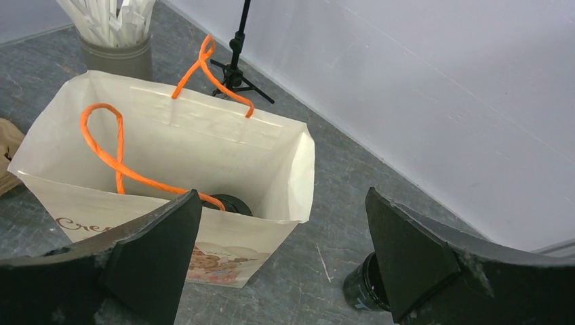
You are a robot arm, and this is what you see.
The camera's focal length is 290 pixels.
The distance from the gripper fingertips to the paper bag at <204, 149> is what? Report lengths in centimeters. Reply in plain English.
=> From the fingertips, the distance to the paper bag at <204, 149> comes to 21.9 centimeters.
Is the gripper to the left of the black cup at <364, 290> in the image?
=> yes
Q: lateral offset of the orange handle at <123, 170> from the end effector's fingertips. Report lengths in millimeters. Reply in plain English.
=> To be in line with the orange handle at <123, 170>, the fingertips should slide 91 millimeters left.
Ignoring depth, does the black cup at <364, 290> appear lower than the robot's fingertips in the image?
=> Yes.
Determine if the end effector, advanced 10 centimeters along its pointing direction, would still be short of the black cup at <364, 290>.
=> no
